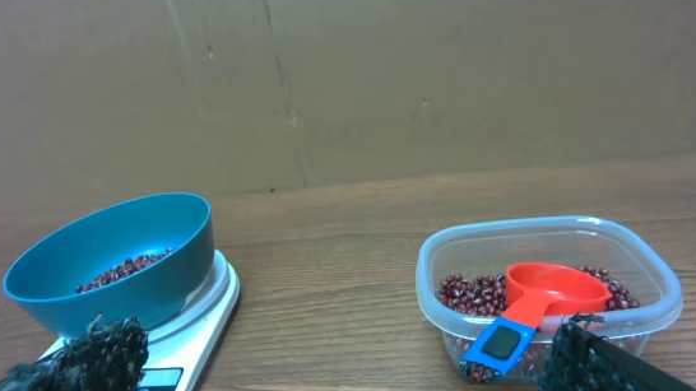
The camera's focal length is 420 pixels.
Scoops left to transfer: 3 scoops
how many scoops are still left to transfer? There are 3 scoops left to transfer.
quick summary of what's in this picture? A blue bowl of small dark red beans sits on a white scale at left, and a clear container at right holds more of the beans and a red scoop with a blue handle.
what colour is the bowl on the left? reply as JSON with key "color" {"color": "blue"}
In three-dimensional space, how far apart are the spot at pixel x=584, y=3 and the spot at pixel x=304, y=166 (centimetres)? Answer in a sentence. The real-world distance between the spot at pixel x=584, y=3 and the spot at pixel x=304, y=166 is approximately 43.0 centimetres.
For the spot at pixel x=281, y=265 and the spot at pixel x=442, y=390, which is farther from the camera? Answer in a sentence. Of the pair the spot at pixel x=281, y=265 and the spot at pixel x=442, y=390, the one farther out is the spot at pixel x=281, y=265.
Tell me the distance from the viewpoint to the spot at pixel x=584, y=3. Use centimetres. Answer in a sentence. Seen from the camera, the spot at pixel x=584, y=3 lies at a depth of 49.5 centimetres.
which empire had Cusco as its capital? the Inca Empire
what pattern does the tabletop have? brown wood grain
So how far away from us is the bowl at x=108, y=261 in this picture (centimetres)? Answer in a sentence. In camera coordinates, the bowl at x=108, y=261 has a depth of 42.8 centimetres.
